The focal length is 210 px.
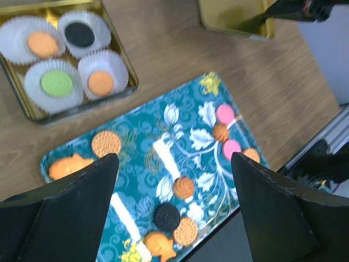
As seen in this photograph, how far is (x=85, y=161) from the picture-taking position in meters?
0.335

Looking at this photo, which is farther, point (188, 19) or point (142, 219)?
point (188, 19)

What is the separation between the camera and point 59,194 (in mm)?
79

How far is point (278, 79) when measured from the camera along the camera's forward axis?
563 millimetres

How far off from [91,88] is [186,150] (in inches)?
8.06

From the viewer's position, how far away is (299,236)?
2.68 inches

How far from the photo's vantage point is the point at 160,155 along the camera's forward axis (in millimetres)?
395

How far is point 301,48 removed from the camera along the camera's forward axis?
627mm

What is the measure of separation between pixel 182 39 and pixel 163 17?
0.059 m

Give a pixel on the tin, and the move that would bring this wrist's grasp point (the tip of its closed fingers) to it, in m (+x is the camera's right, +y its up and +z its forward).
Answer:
[88,106], offset (-0.133, 0.057, 0.174)

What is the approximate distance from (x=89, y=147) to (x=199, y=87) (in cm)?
25.0

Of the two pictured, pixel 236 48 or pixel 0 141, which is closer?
pixel 0 141

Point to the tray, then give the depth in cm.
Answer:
[142, 137], 38.8 cm

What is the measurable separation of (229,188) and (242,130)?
13.2cm

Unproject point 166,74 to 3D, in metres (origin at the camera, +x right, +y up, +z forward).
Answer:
(-0.020, 0.119, 0.434)

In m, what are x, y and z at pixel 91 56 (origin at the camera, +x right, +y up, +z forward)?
(-0.142, 0.129, 0.355)

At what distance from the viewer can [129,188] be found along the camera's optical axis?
0.364 m

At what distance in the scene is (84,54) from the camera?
354mm

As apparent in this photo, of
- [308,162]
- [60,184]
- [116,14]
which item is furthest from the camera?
[308,162]

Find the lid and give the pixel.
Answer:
(234, 22)
